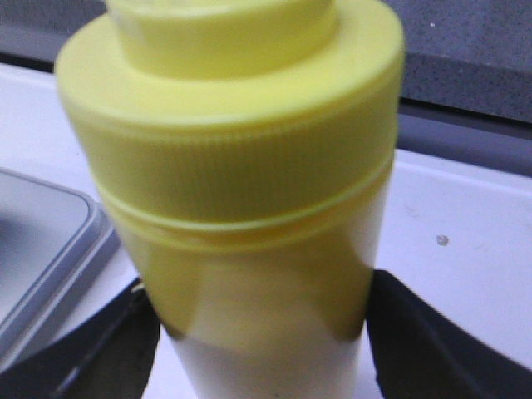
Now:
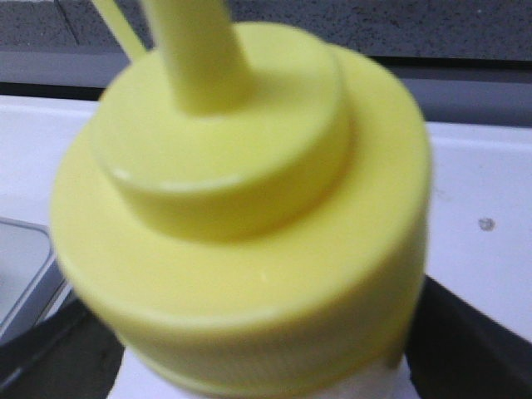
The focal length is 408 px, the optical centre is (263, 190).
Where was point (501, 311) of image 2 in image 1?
[445, 307]
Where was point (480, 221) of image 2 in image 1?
[438, 237]
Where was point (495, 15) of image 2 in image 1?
[472, 76]
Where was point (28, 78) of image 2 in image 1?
[55, 55]
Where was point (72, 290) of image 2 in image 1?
[100, 250]
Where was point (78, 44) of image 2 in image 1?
hidden
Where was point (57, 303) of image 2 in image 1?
[87, 260]
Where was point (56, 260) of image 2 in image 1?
[93, 223]
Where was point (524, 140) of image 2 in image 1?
[480, 177]
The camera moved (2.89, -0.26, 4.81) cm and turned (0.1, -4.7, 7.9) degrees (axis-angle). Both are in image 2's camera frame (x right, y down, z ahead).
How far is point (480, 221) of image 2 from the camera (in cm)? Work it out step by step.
In image 1: (438, 237)
Lens distortion: small
Corrected for the turn = (438, 237) rotated by (-0.1, 4.7, -7.9) degrees = (484, 212)
Disparity in y = 212 − 221 = -9 px, too small to triangulate
Depth by eye ≈ 24.5 cm
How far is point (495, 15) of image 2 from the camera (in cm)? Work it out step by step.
In image 1: (472, 76)
Lens distortion: small
Corrected for the turn = (472, 76) rotated by (-0.1, 4.7, -7.9) degrees = (497, 40)
Disparity in y = 40 − 15 = 25 px
Pixels from centre = 40 − 190 = -150 px
Depth = (focal length × move down − pixels from centre × move ahead) ÷ disparity = (408 × (-0.26) − (-150) × 4.81) ÷ 25 = (-106.08 − (-721.5)) ÷ 25 = 615.42 ÷ 25 = 24.6 cm
